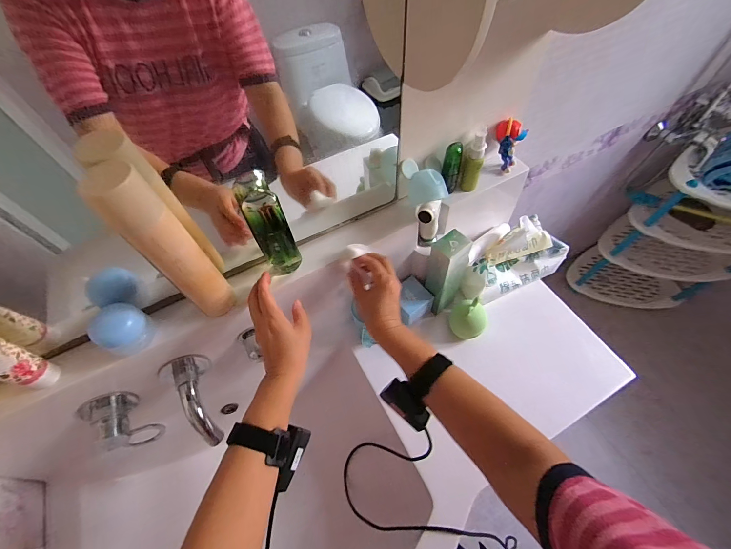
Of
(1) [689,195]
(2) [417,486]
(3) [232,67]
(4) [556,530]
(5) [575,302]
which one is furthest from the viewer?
(5) [575,302]

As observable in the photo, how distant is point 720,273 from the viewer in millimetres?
1325

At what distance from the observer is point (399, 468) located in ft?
1.795

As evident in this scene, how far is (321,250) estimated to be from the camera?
525mm

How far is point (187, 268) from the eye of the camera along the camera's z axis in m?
0.364

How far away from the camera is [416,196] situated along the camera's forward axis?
1.646 feet

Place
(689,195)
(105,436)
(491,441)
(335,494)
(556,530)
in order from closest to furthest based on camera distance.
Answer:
1. (556,530)
2. (491,441)
3. (105,436)
4. (335,494)
5. (689,195)

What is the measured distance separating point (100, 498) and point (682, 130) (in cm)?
162.9

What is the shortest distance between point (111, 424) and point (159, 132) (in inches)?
22.93

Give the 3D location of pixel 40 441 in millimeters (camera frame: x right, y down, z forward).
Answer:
(-534, 275, 528)

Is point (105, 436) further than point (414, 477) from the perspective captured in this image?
No

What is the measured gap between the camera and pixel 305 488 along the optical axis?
0.592 metres

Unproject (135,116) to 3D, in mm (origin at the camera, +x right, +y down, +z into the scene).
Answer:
(-461, -317, 645)

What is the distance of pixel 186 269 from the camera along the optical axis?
36.4cm

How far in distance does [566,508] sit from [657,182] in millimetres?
1350

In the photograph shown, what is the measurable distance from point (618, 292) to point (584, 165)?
98.5 centimetres

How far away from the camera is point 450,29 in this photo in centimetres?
29.3

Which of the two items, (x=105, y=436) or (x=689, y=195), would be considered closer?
(x=105, y=436)

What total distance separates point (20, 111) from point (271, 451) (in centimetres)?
179.3

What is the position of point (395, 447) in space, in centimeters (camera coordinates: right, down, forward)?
(5.1, 29.8, 55.5)

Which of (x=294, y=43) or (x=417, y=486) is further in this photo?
(x=294, y=43)

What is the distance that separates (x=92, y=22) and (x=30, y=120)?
1.205 meters

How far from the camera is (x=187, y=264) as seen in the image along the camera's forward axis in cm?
36.2
